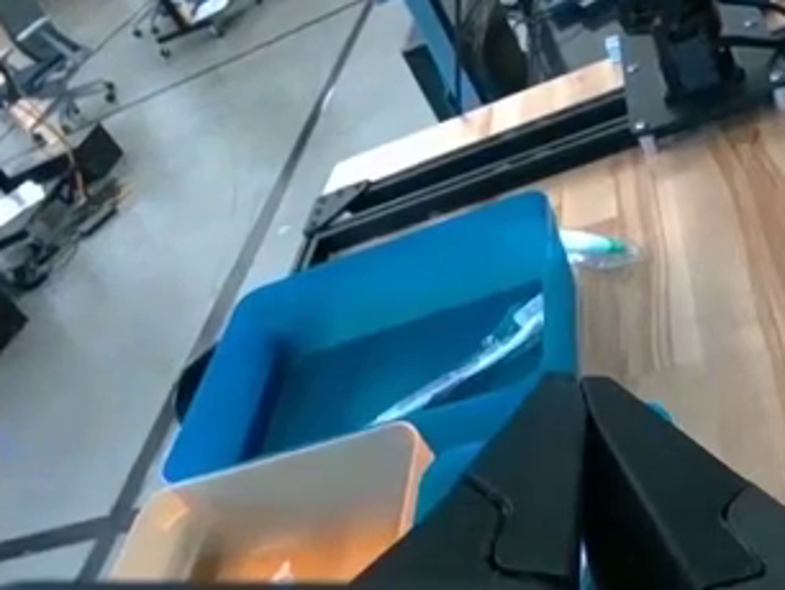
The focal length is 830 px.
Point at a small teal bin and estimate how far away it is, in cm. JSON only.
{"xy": [342, 337], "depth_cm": 64.5}
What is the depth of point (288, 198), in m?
3.183
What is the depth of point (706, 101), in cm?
64.6
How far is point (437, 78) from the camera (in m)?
2.140
